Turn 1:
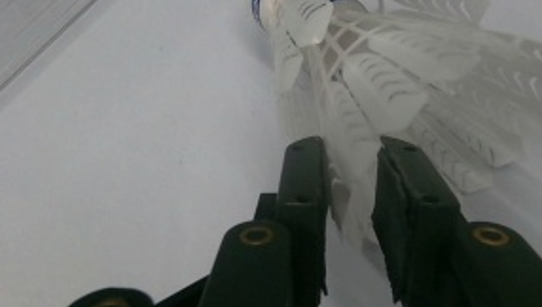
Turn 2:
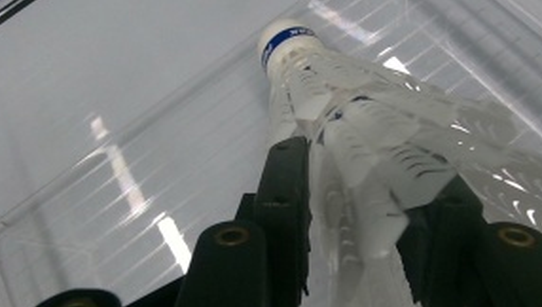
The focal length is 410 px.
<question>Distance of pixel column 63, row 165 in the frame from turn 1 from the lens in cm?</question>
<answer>16.7 centimeters</answer>
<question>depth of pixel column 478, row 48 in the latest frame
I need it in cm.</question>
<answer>16.8 centimeters</answer>
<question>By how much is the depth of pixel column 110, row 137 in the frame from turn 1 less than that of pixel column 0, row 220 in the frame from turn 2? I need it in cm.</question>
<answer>4.1 centimeters</answer>
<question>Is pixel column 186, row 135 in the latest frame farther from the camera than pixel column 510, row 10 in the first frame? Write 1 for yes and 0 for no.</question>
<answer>1</answer>
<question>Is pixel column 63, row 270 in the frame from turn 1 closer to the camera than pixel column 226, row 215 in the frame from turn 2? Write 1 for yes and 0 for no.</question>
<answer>1</answer>
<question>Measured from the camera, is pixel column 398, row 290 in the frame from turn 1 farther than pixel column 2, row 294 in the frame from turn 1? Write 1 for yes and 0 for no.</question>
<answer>0</answer>
